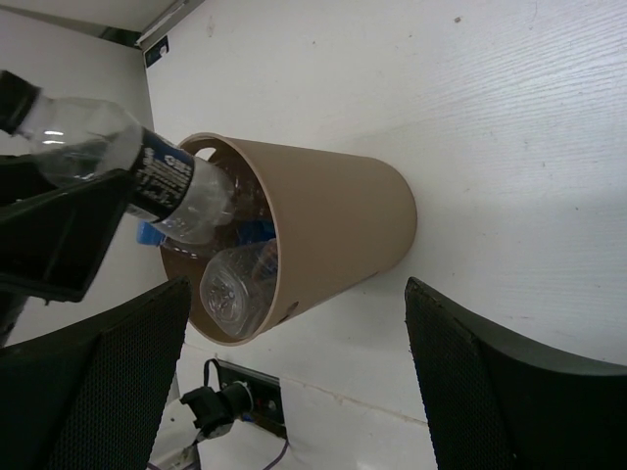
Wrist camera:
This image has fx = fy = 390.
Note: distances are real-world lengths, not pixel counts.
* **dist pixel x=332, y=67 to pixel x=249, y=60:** 7.3 in
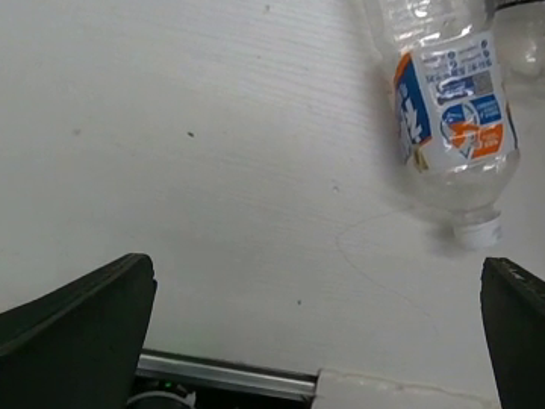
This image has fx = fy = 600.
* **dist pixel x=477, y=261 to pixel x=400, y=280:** 2.3 in
